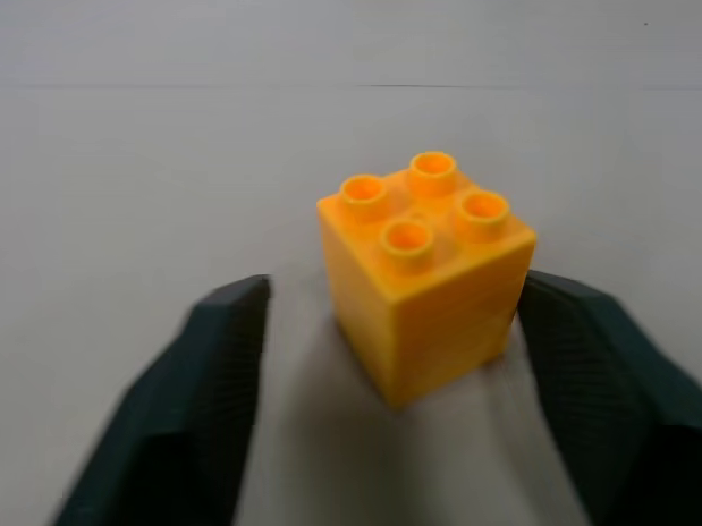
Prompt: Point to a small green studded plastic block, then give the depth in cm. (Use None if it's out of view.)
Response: None

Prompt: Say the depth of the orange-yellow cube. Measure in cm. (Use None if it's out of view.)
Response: 7.5

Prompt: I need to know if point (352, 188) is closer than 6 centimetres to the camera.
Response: Nope

